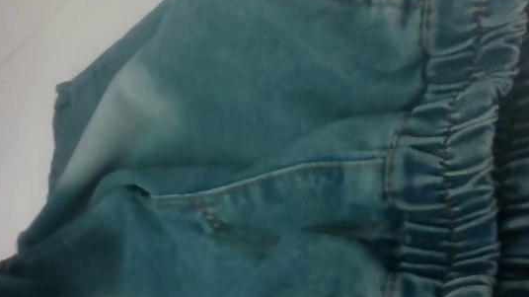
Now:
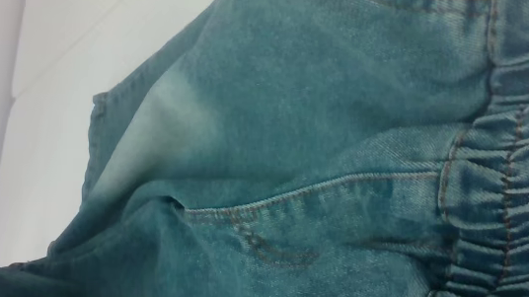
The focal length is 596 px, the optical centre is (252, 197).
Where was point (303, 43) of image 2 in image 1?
[256, 36]
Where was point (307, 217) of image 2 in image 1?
[266, 202]
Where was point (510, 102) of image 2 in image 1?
[444, 90]
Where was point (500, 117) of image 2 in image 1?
[436, 106]
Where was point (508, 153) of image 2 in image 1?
[445, 138]
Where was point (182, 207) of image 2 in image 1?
[147, 194]
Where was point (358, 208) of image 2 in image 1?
[313, 194]
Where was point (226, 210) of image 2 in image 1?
[190, 196]
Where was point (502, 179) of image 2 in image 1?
[441, 162]
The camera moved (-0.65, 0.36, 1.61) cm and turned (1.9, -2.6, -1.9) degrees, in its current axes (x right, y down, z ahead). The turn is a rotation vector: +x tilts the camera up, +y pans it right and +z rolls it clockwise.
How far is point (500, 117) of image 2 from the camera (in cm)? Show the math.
Match in image 1: (436, 106)
Lens distortion: small
Corrected for the turn = (436, 106) rotated by (-1.9, 2.6, 1.9) degrees = (468, 132)
Parallax in x = 468 - 500 = -32 px
Pixels from centre = 468 - 252 = 216 px
Depth = (focal length * move right - pixels from centre * move ahead) / parallax = (596 * (-0.65) - 216 * 1.61) / (-32) = (-387.4 - 347.76) / (-32) = -735.16 / (-32) = 23.0 cm
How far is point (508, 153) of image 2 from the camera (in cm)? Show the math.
Match in image 1: (445, 138)
Lens distortion: small
Corrected for the turn = (445, 138) rotated by (-1.9, 2.6, 1.9) degrees = (476, 164)
Parallax in x = 476 - 508 = -32 px
Pixels from centre = 476 - 252 = 224 px
Depth = (focal length * move right - pixels from centre * move ahead) / parallax = (596 * (-0.65) - 224 * 1.61) / (-32) = (-387.4 - 360.64) / (-32) = -748.04 / (-32) = 23.4 cm
